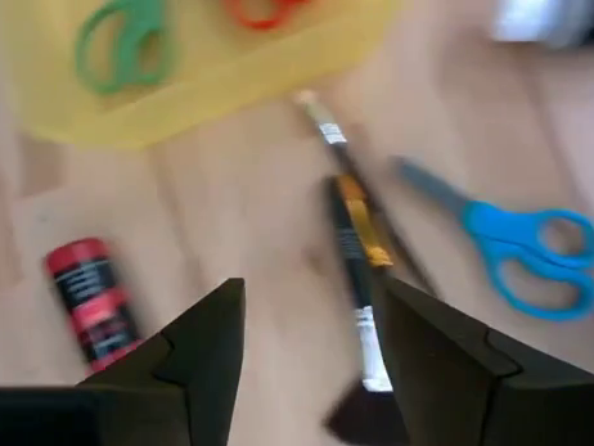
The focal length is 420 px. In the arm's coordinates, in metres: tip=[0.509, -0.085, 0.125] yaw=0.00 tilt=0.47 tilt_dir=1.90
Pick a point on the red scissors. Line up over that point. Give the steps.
Red scissors: pixel (273, 19)
Spot straight below the gripper: (334, 281)
Gap right in the image ≈ -0.032 m
Gap up in the image ≈ 0.149 m
Image right, in the arm's axes = (cos(yaw), sin(yaw)) = (cos(0.00), sin(0.00)) = (1.000, 0.000)
Image up, in the arm's axes = (-sin(yaw), cos(yaw)) = (0.000, 1.000)
Move = gap right × image right + gap up × image up = -0.032 × (1.000, 0.000) + 0.149 × (0.000, 1.000) = (-0.032, 0.149) m
New position = tip + move = (0.509, -0.085) + (-0.032, 0.149) = (0.477, 0.064) m
Distance to move = √((-0.032)² + 0.149²) = 0.152 m
Lined up to begin with (within 0.02 m)? 0.152 ≥ 0.02, so no
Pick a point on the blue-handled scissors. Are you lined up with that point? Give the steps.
Blue-handled scissors: pixel (504, 231)
Spot straight below the gripper: (334, 281)
Gap right in the image ≈ 0.089 m
Gap up in the image ≈ 0.026 m
Image right, in the arm's axes = (cos(yaw), sin(yaw)) = (cos(0.00), sin(0.00)) = (1.000, 0.000)
Image up, in the arm's axes = (-sin(yaw), cos(yaw)) = (0.000, 1.000)
Move = gap right × image right + gap up × image up = 0.089 × (1.000, 0.000) + 0.026 × (0.000, 1.000) = (0.089, 0.026) m
New position = tip + move = (0.509, -0.085) + (0.089, 0.026) = (0.598, -0.059) m
Distance to move = √(0.089² + 0.026²) = 0.093 m
Lined up (within 0.02 m)? 0.093 ≥ 0.02, so no
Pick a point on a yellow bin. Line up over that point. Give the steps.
Yellow bin: pixel (242, 64)
Spot straight below the gripper: (334, 281)
Gap right in the image ≈ -0.037 m
Gap up in the image ≈ 0.097 m
Image right, in the arm's axes = (cos(yaw), sin(yaw)) = (cos(0.00), sin(0.00)) = (1.000, 0.000)
Image up, in the arm's axes = (-sin(yaw), cos(yaw)) = (0.000, 1.000)
Move = gap right × image right + gap up × image up = -0.037 × (1.000, 0.000) + 0.097 × (0.000, 1.000) = (-0.037, 0.097) m
New position = tip + move = (0.509, -0.085) + (-0.037, 0.097) = (0.472, 0.012) m
Distance to move = √((-0.037)² + 0.097²) = 0.104 m
Lined up to begin with (within 0.02 m)? 0.104 ≥ 0.02, so no
